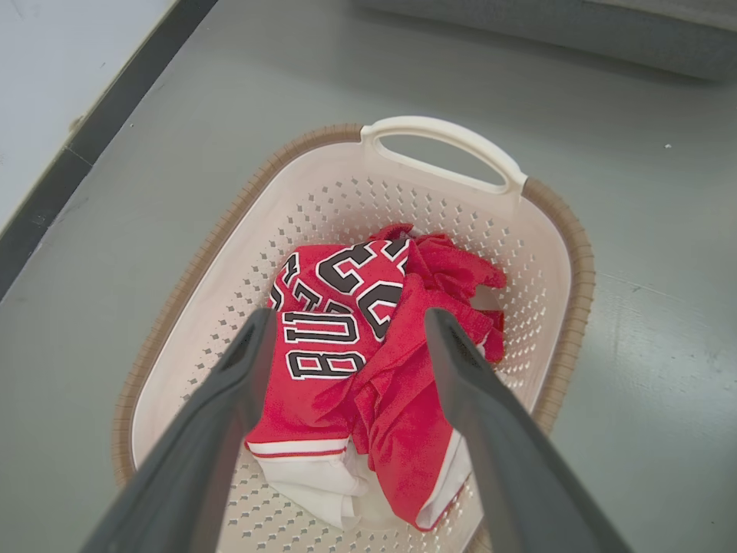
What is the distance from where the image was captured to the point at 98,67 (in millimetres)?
498

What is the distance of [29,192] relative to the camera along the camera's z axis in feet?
1.585

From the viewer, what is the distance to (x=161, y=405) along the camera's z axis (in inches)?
9.94

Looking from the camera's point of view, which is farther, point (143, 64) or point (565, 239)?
point (143, 64)

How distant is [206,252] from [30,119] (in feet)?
1.380

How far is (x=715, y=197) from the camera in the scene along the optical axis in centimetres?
36.8

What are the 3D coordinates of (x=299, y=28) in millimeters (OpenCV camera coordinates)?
(-100, -362, 545)

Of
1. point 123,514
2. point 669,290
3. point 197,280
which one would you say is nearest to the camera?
point 123,514

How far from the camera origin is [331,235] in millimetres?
358

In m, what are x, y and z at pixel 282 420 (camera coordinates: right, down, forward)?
(-0.070, 0.118, 0.295)

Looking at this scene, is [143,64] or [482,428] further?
[143,64]

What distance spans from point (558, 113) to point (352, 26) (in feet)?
1.006

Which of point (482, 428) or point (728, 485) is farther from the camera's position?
point (728, 485)

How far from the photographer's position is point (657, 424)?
311 millimetres

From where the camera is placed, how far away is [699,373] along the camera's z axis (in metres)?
0.319

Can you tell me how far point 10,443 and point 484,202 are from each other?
0.599m

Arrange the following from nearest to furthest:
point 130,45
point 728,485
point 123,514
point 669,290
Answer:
point 123,514 < point 728,485 < point 669,290 < point 130,45

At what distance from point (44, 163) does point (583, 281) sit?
0.649 metres

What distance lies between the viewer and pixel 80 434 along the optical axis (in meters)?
0.400

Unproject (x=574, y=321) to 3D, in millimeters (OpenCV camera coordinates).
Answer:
(112, 24, 200)

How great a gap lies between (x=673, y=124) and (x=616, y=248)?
0.546 feet

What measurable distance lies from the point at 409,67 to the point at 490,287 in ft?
1.056

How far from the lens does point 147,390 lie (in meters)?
0.241
